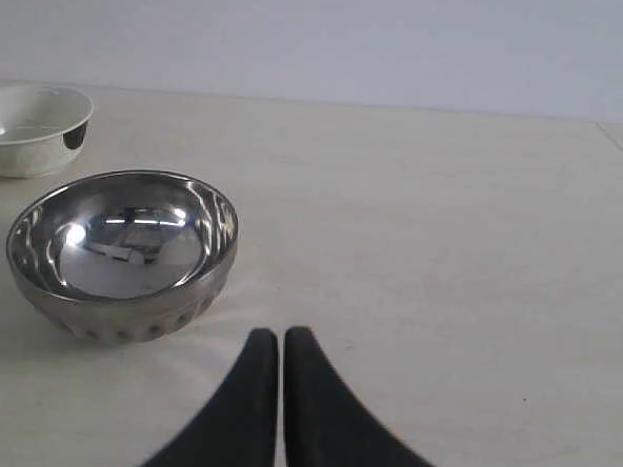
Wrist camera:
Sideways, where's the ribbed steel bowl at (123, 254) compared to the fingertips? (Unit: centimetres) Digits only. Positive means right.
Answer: -11.8
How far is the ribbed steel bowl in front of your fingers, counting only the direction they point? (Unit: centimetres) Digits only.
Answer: 26.1
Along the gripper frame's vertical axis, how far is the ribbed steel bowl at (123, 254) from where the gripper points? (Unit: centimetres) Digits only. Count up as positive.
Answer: -8.5
